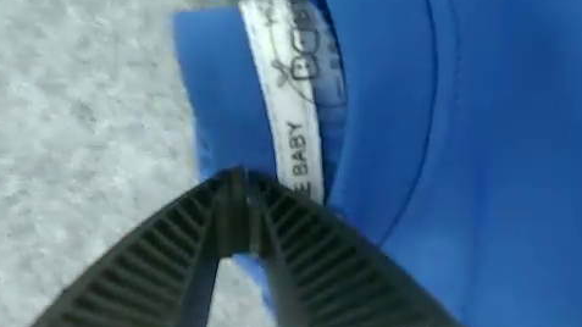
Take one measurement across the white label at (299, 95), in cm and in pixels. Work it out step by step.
Physical size ≈ 1.9 cm
Opposite edges: (265, 103), (342, 85)
Size in pixels = √((342 - 265)² + (103 - 85)²) = 79 px
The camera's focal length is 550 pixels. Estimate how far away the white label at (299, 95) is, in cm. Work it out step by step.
Distance from the camera = focal length · physical size / size in pixels = 550 · 1.9 / 79 = 13.2 cm
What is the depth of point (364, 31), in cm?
12.4
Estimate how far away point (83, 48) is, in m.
0.150
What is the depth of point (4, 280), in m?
0.161
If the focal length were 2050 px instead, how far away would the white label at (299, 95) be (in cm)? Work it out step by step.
Distance from the camera = focal length · physical size / size in pixels = 2050 · 1.9 / 79 = 49.3 cm
